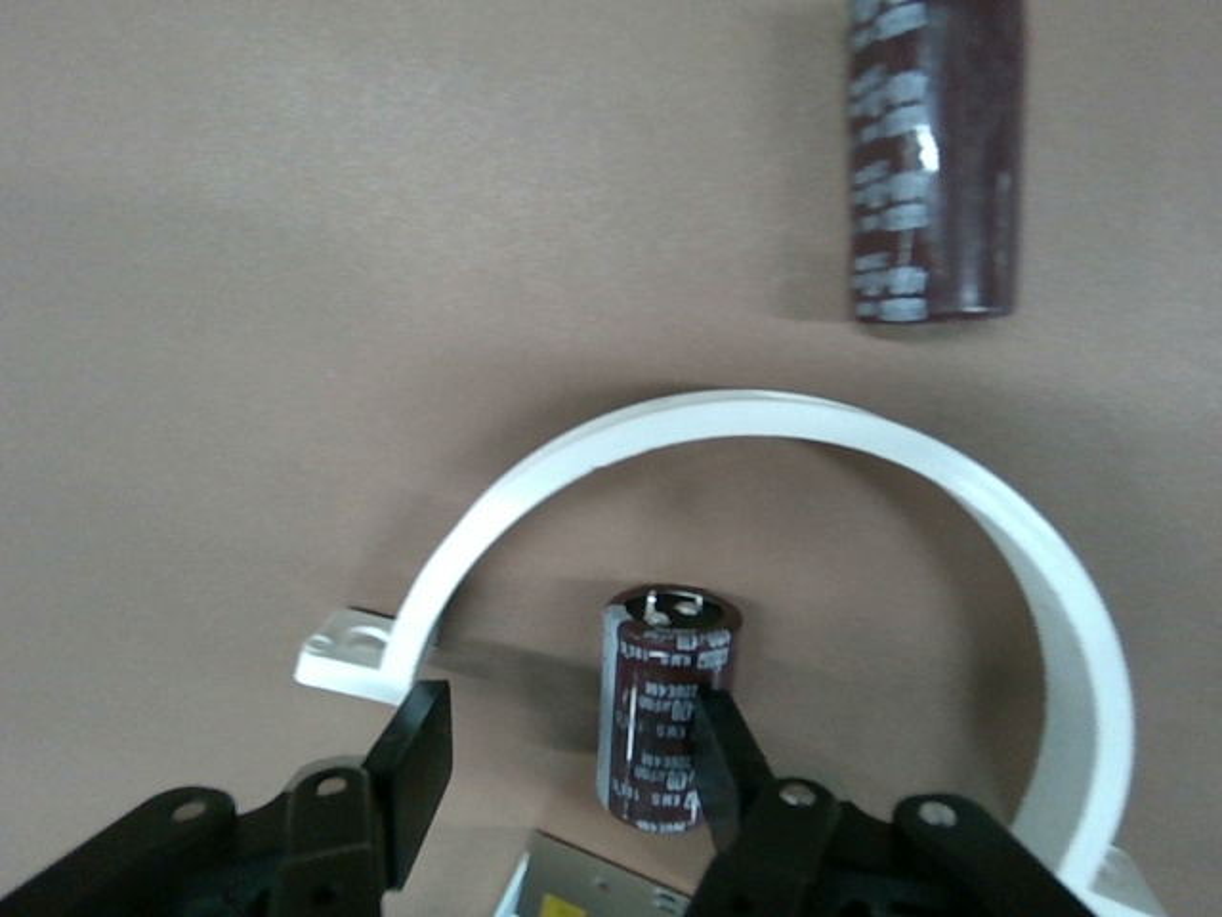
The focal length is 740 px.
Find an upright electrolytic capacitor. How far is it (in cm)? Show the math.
Location: (665, 709)
Opposite edges: (637, 826), (677, 584)
Size in the image = √((677 − 637)² + (826 − 584)²) = 245 px
Physical size ≈ 5.2 cm
Distance from the camera = focal length × physical size ÷ size in the image = 740 × 5.2 ÷ 245 = 15.7 cm
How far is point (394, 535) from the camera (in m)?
0.18
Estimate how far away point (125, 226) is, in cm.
16.6
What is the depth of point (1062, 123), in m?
0.15
